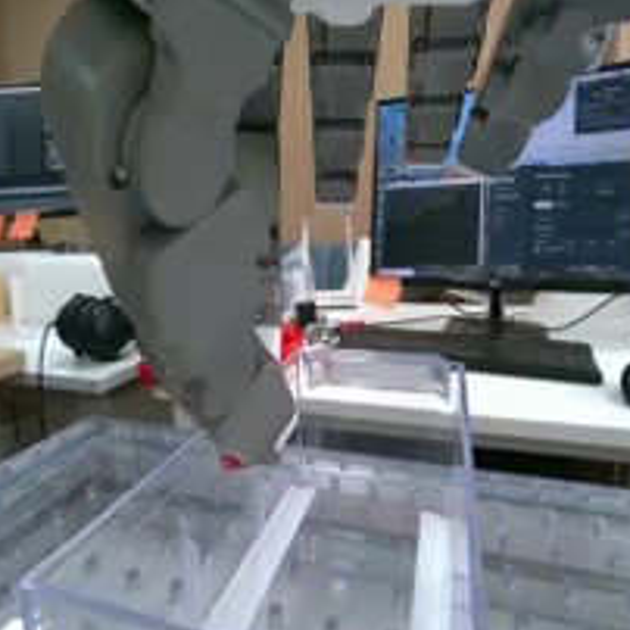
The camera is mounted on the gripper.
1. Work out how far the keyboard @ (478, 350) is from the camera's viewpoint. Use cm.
75.5 cm
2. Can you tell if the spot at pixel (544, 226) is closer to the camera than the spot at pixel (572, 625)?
no
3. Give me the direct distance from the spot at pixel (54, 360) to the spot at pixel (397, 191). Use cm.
76.2 cm
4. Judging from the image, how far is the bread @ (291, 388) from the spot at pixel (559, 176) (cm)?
No bread in view, so I can't say.
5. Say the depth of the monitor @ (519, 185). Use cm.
85.9 cm
